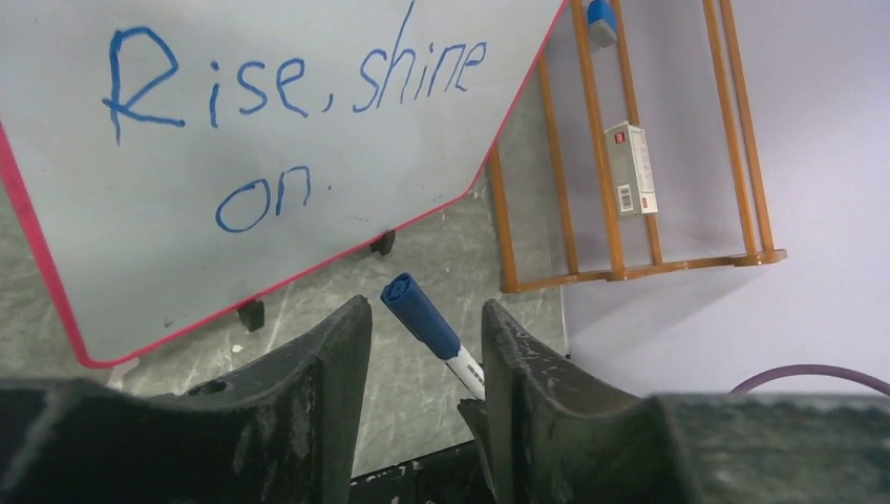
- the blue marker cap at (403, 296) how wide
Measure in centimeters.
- 1.2 cm
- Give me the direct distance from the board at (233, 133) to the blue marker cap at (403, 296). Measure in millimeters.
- 163 mm
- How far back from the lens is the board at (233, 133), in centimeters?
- 24.3 cm
